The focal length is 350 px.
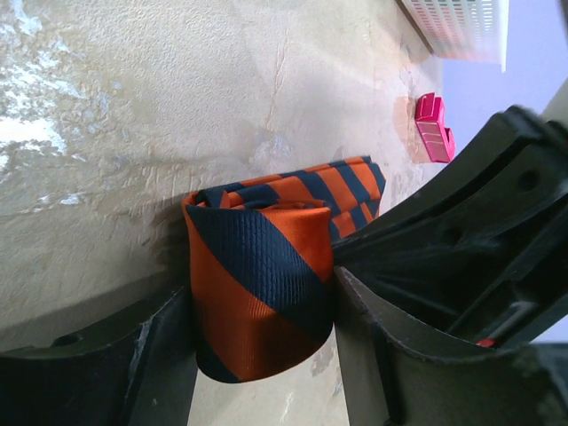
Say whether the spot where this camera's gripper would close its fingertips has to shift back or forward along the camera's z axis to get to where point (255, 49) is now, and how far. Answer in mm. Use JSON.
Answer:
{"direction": "forward", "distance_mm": 28}

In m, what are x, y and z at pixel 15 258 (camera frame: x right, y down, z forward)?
(-0.074, 0.012, 0.092)

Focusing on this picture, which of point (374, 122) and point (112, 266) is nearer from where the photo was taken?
point (112, 266)

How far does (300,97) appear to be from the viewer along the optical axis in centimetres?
21.7

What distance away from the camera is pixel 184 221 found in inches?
5.58

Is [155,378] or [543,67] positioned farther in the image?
[543,67]

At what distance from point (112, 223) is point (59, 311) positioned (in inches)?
1.21

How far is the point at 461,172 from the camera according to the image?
0.481 ft

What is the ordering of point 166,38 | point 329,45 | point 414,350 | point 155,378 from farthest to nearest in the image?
point 329,45, point 166,38, point 155,378, point 414,350

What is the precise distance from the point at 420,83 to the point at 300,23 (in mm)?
357

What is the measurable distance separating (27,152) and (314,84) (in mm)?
178

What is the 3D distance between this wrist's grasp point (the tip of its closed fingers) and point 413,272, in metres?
0.07

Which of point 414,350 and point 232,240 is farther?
point 232,240

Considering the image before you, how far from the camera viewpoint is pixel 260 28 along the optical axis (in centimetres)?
17.9

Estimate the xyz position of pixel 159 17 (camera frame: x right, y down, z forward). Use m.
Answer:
(-0.048, -0.074, 0.127)

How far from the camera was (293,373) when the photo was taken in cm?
22.6

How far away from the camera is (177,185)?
13.8 centimetres

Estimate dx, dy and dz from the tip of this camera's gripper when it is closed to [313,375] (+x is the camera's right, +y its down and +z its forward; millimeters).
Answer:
(26, 92, 103)

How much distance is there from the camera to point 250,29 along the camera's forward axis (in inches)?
6.79

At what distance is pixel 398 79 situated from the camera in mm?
407

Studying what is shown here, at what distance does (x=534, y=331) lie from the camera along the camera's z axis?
14.2cm

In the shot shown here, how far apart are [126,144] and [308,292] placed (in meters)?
0.08

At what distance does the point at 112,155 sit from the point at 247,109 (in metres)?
0.08

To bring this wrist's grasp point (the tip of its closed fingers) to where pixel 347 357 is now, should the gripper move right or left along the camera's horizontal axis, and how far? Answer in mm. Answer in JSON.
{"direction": "right", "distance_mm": 27}

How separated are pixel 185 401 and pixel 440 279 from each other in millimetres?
119

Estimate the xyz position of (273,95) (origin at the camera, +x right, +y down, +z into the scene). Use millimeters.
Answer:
(-9, -67, 192)

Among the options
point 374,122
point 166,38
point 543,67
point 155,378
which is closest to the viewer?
point 155,378
